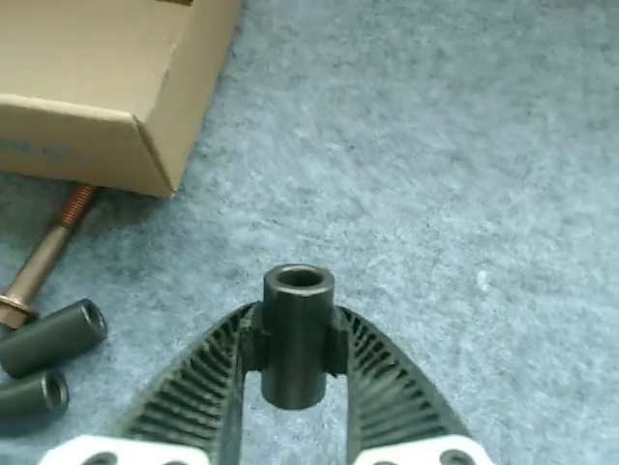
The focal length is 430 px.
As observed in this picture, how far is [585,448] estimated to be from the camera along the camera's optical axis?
0.564ft

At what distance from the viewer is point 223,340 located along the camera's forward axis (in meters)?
0.105

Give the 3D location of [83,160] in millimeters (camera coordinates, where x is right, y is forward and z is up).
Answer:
(-95, 175, 29)

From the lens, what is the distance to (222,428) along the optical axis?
81 millimetres

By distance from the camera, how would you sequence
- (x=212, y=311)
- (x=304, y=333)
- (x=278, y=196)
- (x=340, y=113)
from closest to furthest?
(x=304, y=333)
(x=212, y=311)
(x=278, y=196)
(x=340, y=113)

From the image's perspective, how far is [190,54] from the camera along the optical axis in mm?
185

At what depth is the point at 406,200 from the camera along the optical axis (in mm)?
212

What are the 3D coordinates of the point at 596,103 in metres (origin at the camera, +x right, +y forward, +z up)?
(0.153, 0.243, 0.072)

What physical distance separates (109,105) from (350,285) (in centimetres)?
15.0

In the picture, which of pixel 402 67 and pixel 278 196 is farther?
pixel 402 67

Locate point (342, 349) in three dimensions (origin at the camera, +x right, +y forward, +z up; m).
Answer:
(0.006, 0.112, -0.030)

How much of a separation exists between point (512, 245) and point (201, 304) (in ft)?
0.472

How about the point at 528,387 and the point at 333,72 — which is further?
the point at 333,72

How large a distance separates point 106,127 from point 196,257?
66 millimetres

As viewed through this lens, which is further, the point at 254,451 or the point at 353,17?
the point at 353,17

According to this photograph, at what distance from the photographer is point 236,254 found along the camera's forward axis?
0.643 feet

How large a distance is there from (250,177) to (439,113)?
0.107 meters

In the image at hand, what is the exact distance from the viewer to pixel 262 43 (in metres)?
0.247

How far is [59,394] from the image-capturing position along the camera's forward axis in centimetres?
16.5

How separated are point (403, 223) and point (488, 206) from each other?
4.4 cm

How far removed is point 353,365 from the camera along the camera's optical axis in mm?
99

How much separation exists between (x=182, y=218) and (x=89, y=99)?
0.272 feet

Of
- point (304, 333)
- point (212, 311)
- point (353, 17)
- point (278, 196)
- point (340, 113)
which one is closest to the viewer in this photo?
point (304, 333)
